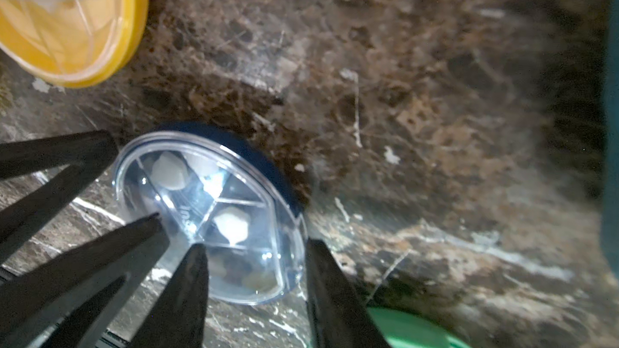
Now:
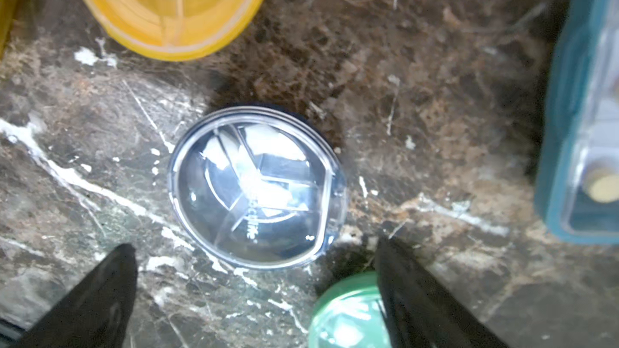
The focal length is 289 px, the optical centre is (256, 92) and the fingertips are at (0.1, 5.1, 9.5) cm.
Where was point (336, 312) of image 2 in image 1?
out of view
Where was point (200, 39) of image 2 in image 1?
[92, 62]
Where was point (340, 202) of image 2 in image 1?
[294, 235]
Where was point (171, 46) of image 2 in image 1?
[67, 73]
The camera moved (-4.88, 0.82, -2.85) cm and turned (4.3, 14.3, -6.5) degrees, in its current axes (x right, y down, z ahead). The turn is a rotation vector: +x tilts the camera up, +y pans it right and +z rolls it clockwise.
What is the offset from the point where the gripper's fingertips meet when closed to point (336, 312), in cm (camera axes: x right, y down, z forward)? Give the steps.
In image 1: out of view, so can't triangulate
Estimated depth ≈ 13.6 cm
Right of the camera ≈ 3.8 cm
Down from the camera ≈ 9.6 cm
Offset = (right, down, depth) − fingertips = (3.8, 9.6, 13.6) − (0.1, 5.1, 9.5) = (3.7, 4.5, 4.1) cm
Between the fingers? no
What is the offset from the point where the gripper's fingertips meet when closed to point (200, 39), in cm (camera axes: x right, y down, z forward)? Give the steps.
In image 1: (92, 62)
Lens distortion: small
With the camera's turn undone = (92, 62) rotated by (-4.3, -14.3, 6.5) degrees = (-15, 53)
Shift in x = -15 − 200 = -215 px
Pixels from centre = -15 − 256 = -271 px
Depth = (focal length × move right − pixels from centre × move ahead) ÷ shift = (289 × (-4.88) − (-271) × (-2.85)) ÷ (-215) = (-1410.32 − 772.35) ÷ (-215) = -2182.67 ÷ (-215) = 10.2 cm
Right of the camera ≈ -2.0 cm
Down from the camera ≈ -1.7 cm
Offset = (right, down, depth) − fingertips = (-2.0, -1.7, 10.2) − (0.1, 5.1, 9.5) = (-2.1, -6.8, 0.7) cm
Between the fingers? no
